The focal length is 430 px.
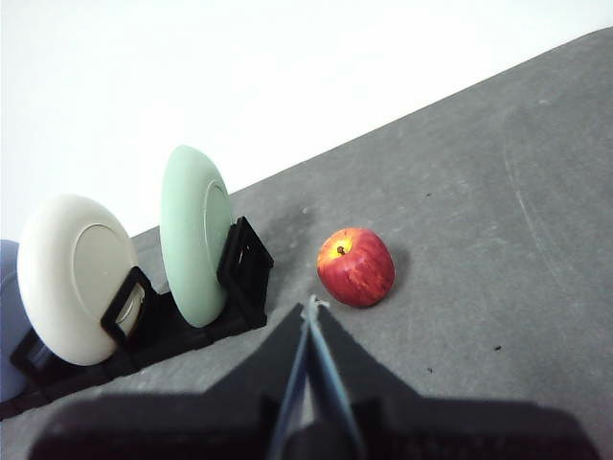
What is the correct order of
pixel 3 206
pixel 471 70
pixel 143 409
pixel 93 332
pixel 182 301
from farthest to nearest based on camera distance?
pixel 3 206 → pixel 471 70 → pixel 93 332 → pixel 182 301 → pixel 143 409

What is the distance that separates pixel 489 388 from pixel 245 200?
557mm

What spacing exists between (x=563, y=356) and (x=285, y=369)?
0.914 feet

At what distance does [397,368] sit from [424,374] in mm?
24

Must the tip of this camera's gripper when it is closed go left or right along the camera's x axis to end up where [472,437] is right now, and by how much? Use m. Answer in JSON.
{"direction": "right", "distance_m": 0.018}

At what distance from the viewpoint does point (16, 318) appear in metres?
0.523

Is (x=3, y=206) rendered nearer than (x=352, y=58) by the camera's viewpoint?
No

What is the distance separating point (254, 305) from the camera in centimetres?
46.5

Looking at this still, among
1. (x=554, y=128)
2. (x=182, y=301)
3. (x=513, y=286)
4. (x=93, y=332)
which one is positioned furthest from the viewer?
(x=554, y=128)

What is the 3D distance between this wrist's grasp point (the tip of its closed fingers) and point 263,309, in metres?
0.377

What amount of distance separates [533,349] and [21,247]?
0.450m

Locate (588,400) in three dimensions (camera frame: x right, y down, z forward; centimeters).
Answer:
(16.9, 10.6, 26.7)

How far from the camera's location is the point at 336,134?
777 millimetres

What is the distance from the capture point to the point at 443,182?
0.535m

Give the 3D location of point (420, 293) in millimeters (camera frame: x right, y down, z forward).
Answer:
(99, 61, 403)

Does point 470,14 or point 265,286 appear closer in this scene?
point 265,286

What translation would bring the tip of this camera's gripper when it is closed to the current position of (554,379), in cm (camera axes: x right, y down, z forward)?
(15.7, 7.0, 16.3)

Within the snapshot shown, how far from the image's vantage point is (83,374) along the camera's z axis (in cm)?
51.5

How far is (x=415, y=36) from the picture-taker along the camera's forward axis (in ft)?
2.270

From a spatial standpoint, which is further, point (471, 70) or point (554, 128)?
point (471, 70)

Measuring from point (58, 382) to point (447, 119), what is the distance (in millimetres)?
643

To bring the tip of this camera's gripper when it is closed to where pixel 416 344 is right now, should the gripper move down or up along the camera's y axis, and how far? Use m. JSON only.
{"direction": "down", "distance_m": 0.067}

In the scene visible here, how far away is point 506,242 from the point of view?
15.92 inches

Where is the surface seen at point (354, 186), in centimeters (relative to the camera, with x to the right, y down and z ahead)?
(5.9, -6.2, 63.1)

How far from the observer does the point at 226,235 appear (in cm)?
50.0

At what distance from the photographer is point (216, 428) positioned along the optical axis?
0.053 metres

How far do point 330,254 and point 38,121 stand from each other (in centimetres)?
66.0
